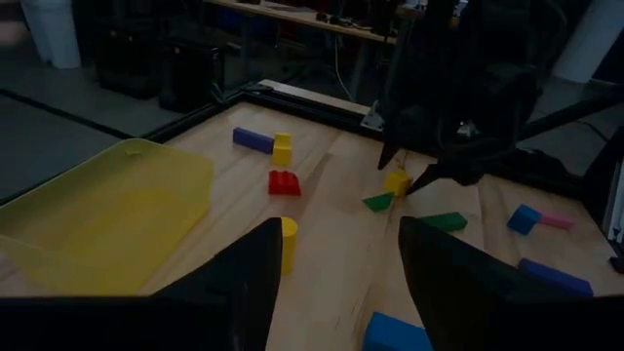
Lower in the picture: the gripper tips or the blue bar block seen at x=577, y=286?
the blue bar block seen at x=577, y=286
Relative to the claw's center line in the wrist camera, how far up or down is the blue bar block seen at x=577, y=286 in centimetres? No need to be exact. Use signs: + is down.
19
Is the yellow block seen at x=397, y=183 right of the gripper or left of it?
right
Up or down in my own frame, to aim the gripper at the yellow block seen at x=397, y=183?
down
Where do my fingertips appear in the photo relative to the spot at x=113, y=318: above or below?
above
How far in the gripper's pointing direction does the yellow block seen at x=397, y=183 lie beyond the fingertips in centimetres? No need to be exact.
36
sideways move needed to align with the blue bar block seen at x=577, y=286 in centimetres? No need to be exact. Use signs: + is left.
-31
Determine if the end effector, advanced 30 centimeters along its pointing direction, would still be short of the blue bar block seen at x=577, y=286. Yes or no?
no
